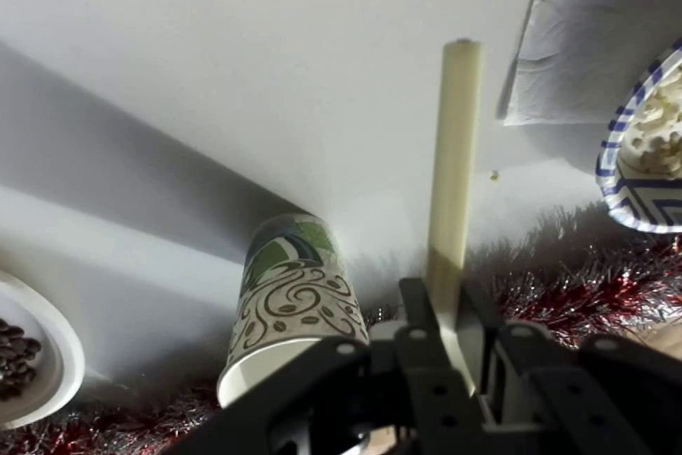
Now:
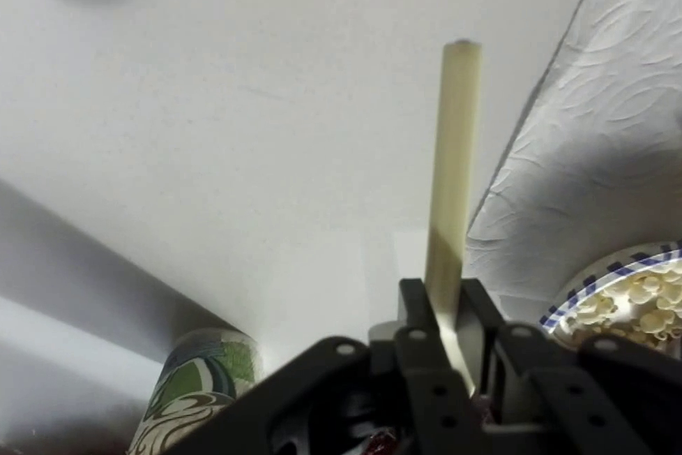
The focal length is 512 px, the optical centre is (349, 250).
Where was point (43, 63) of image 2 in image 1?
out of view
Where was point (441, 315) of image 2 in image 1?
moved
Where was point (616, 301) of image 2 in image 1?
out of view
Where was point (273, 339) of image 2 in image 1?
[342, 219]
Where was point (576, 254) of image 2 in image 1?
[633, 59]
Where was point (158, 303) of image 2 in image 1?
[230, 195]
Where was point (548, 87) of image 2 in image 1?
out of view
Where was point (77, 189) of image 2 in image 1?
[137, 78]
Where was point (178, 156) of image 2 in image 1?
[226, 20]
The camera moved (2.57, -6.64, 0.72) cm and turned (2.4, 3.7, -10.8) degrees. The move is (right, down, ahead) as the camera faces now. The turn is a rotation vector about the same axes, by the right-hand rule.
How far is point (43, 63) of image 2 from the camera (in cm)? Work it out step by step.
Same point in image 1: out of view, so can't triangulate
Estimated depth ≈ 20.8 cm
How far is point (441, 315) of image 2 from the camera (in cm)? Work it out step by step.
Same point in image 1: it moved, so can't triangulate
Estimated depth ≈ 16.8 cm
